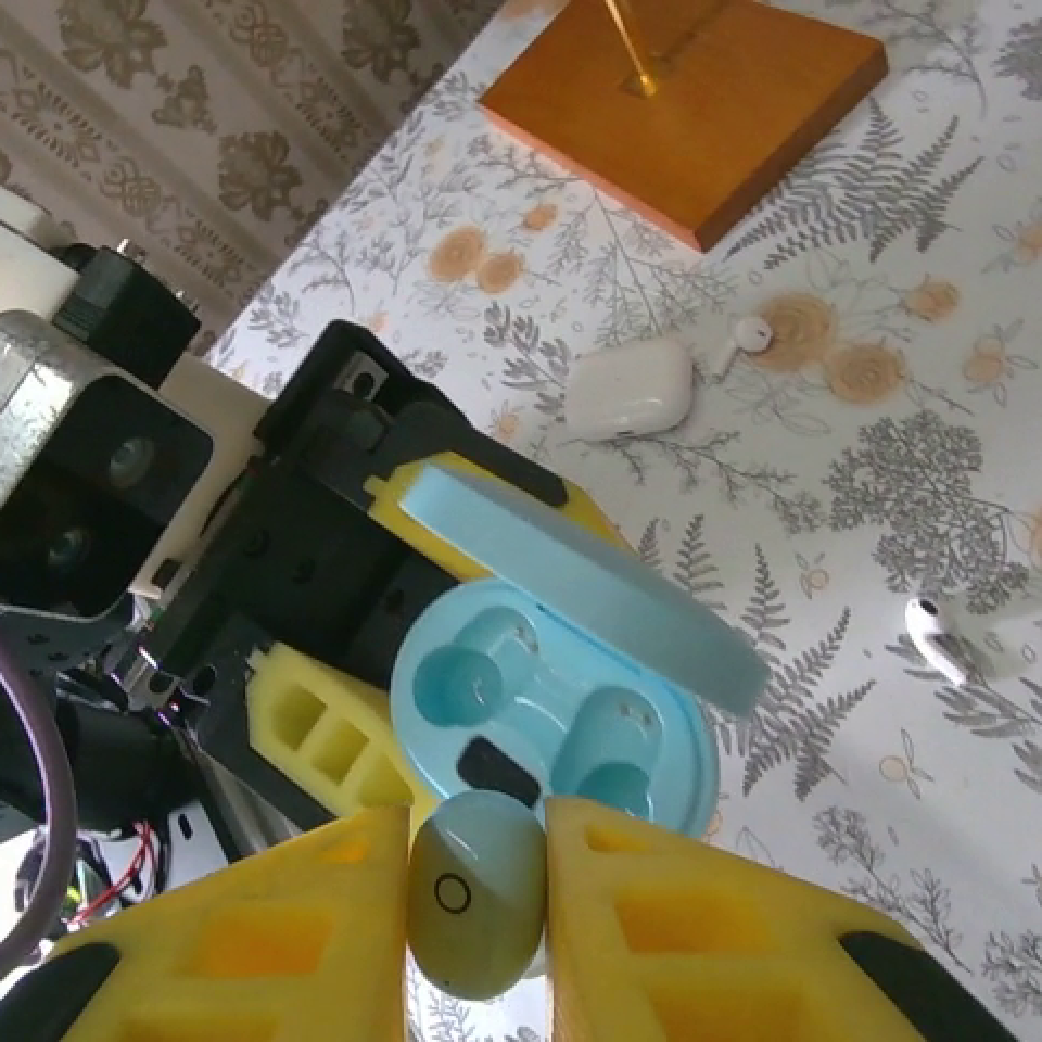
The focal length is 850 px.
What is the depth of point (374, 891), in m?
0.07
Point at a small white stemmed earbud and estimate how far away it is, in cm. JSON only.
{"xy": [750, 337], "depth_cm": 37.4}
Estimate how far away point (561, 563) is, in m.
0.10
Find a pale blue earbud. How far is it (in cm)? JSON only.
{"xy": [480, 847], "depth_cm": 8.5}
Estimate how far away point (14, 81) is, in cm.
53.3
